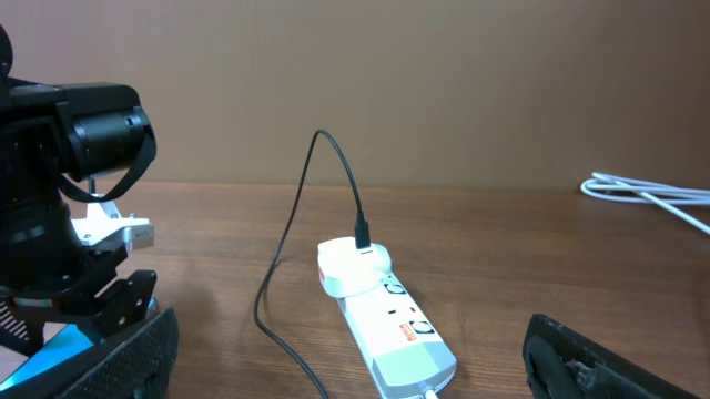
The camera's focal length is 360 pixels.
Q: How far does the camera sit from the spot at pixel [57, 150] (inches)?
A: 9.5 inches.
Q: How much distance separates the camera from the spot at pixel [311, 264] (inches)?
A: 17.2 inches.
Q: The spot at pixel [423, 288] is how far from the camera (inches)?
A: 15.4 inches.
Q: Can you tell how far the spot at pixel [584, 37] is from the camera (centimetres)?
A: 51.0 centimetres.
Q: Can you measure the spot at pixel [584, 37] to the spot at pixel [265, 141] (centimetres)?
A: 51.7 centimetres.
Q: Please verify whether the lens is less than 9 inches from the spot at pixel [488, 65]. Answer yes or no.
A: No.
